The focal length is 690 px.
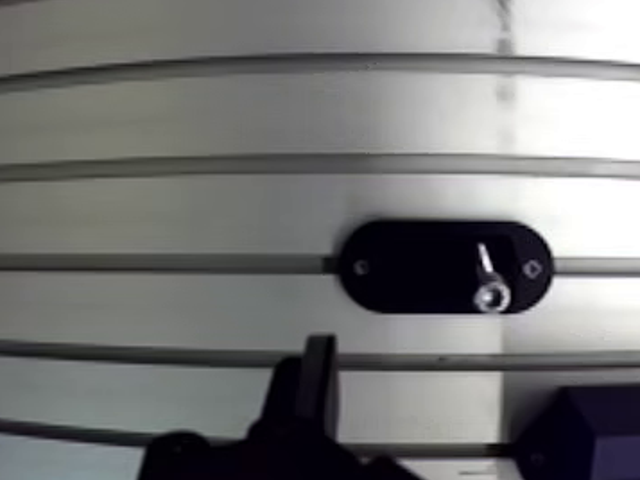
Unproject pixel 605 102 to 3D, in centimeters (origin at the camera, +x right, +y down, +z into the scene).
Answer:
(14.0, -7.0, 31.7)

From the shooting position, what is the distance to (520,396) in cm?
33.9

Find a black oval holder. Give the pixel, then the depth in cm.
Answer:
[409,265], 32.7 cm

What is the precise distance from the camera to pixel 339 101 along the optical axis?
1.091 feet

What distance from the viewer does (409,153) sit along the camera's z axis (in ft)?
1.095

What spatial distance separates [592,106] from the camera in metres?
0.318

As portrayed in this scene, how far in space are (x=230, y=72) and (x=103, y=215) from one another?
0.329 ft

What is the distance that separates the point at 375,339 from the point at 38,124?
215 mm

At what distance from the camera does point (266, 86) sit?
336 mm

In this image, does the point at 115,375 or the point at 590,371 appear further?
the point at 115,375

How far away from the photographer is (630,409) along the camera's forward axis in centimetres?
29.6

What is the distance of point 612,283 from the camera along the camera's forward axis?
0.328m

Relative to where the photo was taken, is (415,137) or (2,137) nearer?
(415,137)

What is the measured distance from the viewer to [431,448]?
35.4 cm

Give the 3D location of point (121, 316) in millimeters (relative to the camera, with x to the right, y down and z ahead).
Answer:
(-107, 40, 359)

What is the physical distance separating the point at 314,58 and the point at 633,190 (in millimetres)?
174

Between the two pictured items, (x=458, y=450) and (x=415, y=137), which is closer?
(x=415, y=137)

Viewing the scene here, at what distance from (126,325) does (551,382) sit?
0.226 meters
